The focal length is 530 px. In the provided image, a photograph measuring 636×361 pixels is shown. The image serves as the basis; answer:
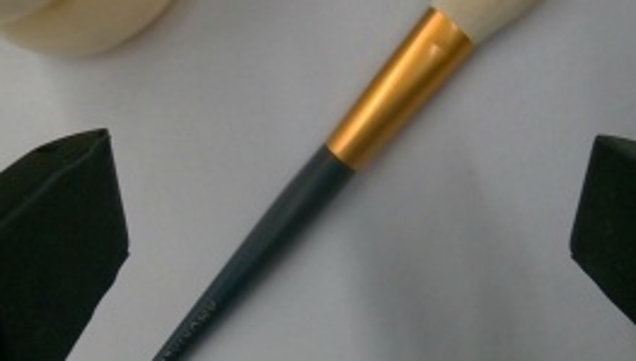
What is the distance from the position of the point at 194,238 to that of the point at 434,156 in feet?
0.270

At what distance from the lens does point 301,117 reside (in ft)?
0.533

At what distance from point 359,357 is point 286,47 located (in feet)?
0.316

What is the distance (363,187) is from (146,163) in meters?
0.079

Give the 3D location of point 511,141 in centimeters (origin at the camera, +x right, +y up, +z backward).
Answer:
(5.1, 1.0, -13.9)

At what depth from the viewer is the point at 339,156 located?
0.482 ft

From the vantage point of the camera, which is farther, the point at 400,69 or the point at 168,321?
the point at 168,321

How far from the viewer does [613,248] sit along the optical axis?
0.085 metres

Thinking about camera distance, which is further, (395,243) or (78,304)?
(395,243)

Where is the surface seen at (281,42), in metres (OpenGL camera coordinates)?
(-0.011, 0.043, -0.167)

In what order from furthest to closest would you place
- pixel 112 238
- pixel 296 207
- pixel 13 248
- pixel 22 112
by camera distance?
pixel 22 112
pixel 296 207
pixel 112 238
pixel 13 248

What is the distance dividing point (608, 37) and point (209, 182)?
121 mm

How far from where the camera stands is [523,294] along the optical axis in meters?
0.135

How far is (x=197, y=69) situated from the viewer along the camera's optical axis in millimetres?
178

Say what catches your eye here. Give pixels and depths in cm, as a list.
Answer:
- brush (376, 124): 14.4 cm

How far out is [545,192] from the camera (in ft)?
0.443

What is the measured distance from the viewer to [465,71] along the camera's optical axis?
0.477ft

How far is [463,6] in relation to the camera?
13.5cm
